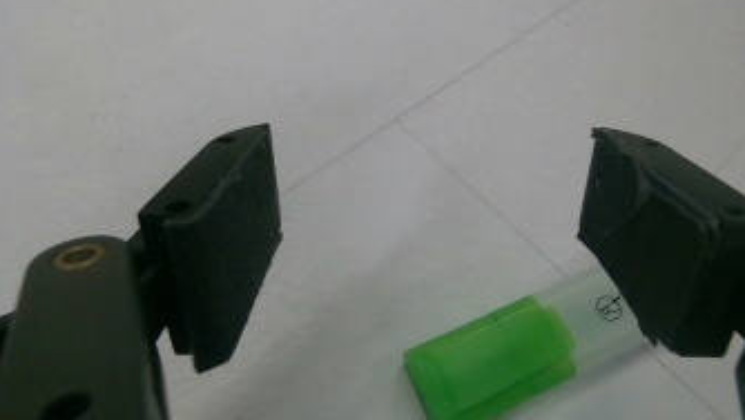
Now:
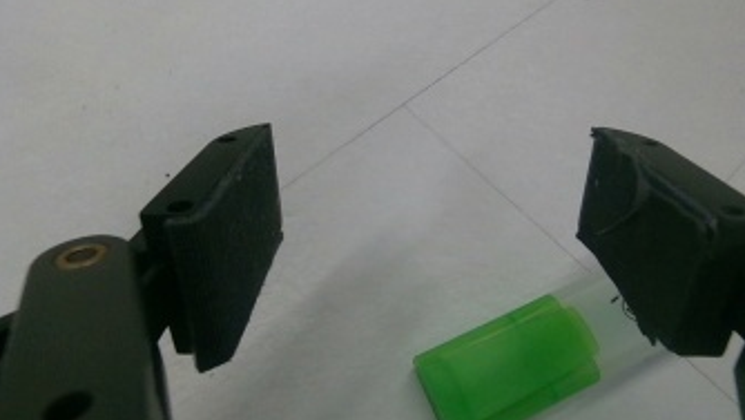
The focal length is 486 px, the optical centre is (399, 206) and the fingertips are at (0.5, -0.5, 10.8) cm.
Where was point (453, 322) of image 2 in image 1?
[440, 321]
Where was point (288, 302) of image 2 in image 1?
[286, 302]
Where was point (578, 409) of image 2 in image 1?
[556, 402]
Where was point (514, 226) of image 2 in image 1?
[497, 233]
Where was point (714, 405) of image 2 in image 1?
[681, 400]
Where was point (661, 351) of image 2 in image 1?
[647, 350]
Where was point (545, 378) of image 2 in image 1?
[525, 372]
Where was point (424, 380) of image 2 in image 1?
[413, 374]
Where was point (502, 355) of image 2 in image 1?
[485, 350]
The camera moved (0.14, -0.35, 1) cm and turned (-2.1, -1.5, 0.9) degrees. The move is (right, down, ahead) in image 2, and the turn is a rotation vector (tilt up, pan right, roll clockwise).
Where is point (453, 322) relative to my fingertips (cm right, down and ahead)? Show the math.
In image 1: (440, 321)
Lens distortion: small
Without the rotation = (440, 321) rotated by (2.1, 1.5, -0.9) degrees = (454, 302)
Disparity in y = 302 - 322 = -20 px
Pixels from centre = 302 - 206 = 96 px
Depth = (focal length * move down - pixels from centre * move ahead) / disparity = (486 * (-0.35) - 96 * 1) / (-20) = (-170.1 - 96) / (-20) = -266.1 / (-20) = 13.3 cm
Right of the camera = (x - centre x) * depth / focal length = (453 - 399) * 13.3 / 486 = 1.5 cm
Down from the camera = (y - centre y) * depth / focal length = (322 - 206) * 13.3 / 486 = 3.2 cm
Offset = (right, down, depth) - fingertips = (1.5, 3.2, 13.3) - (0.5, -0.5, 10.8) = (1.0, 3.7, 2.5) cm
Between the fingers? no
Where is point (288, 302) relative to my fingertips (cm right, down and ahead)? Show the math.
In image 1: (286, 302)
Lens distortion: small
Without the rotation = (286, 302) rotated by (2.1, 1.5, -0.9) degrees = (301, 285)
Disparity in y = 285 - 302 = -17 px
Pixels from centre = 285 - 206 = 79 px
Depth = (focal length * move down - pixels from centre * move ahead) / disparity = (486 * (-0.35) - 79 * 1) / (-17) = (-170.1 - 79) / (-17) = -249.1 / (-17) = 14.7 cm
Right of the camera = (x - centre x) * depth / focal length = (288 - 399) * 14.7 / 486 = -3.4 cm
Down from the camera = (y - centre y) * depth / focal length = (302 - 206) * 14.7 / 486 = 2.9 cm
Offset = (right, down, depth) - fingertips = (-3.4, 2.9, 14.7) - (0.5, -0.5, 10.8) = (-3.9, 3.4, 3.9) cm
Between the fingers? no
